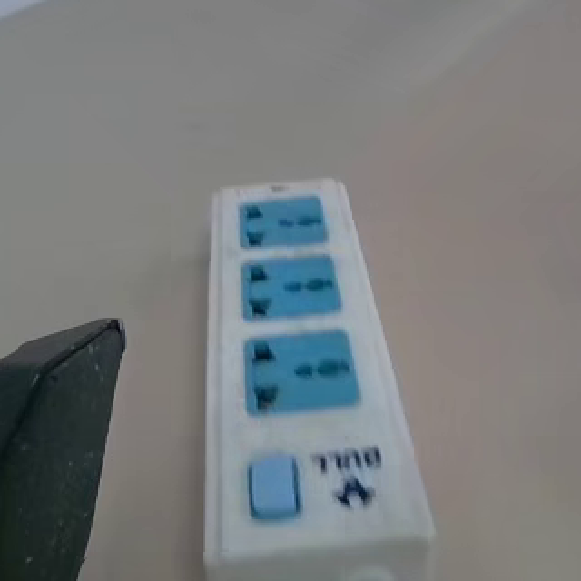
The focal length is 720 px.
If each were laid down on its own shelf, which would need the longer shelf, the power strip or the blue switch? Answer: the power strip
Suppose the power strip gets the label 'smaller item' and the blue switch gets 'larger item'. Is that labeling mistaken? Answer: yes
